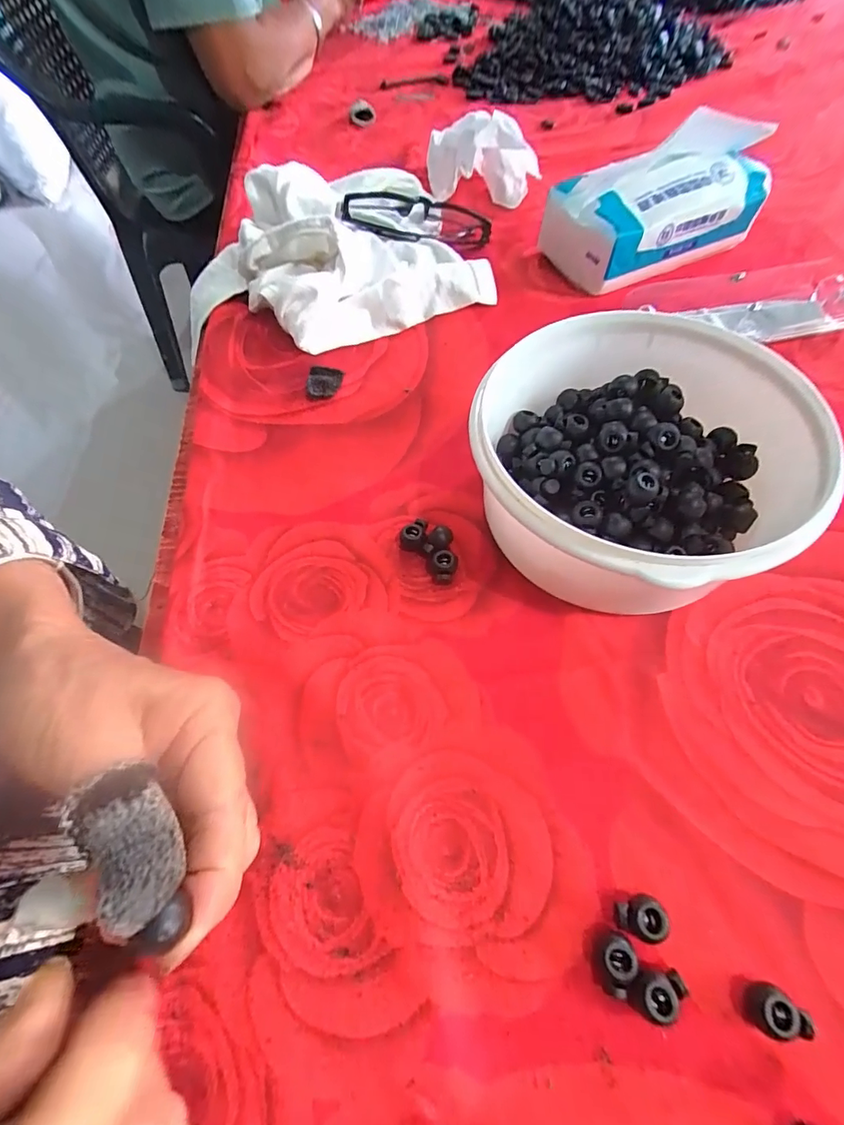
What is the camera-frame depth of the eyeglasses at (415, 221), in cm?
41.4
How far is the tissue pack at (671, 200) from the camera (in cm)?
37.3
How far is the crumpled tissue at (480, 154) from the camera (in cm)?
45.4
